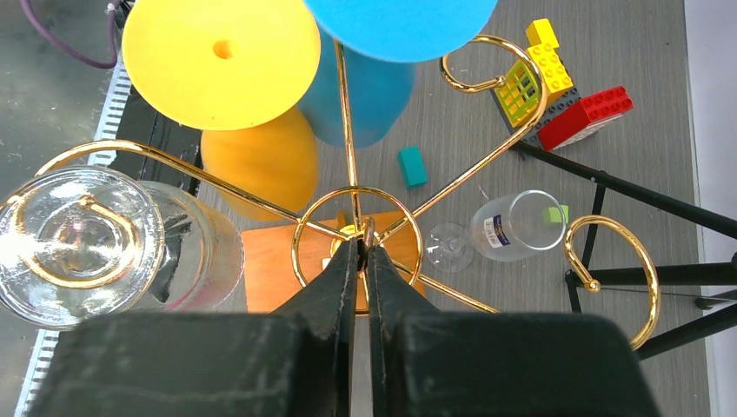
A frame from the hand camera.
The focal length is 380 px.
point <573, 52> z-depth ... 0.583 metres.
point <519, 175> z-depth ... 0.532 metres.
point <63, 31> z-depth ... 0.497 metres.
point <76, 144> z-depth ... 0.468 metres.
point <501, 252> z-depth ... 0.314 metres.
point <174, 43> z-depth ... 0.147 metres.
